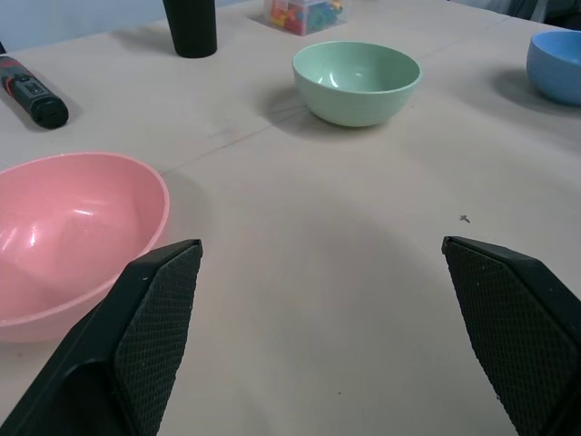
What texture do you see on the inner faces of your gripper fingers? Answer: A fine grid-like texture
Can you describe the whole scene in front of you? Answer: I'm looking across a pale tabletop with a pink, a green and a blue bowl spread out on it. Towards the back there are a dark cylindrical object, a clear container of colourful items and a dark marker-like object on the left. My two black gripper fingers are visible at the lower left and right.
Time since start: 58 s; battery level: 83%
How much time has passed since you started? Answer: 58 seconds have passed since I started.
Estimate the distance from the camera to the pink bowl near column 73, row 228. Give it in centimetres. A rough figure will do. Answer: about 27 cm
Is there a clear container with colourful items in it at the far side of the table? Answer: Yes, a clear container with colourful items sits near the top of the view.
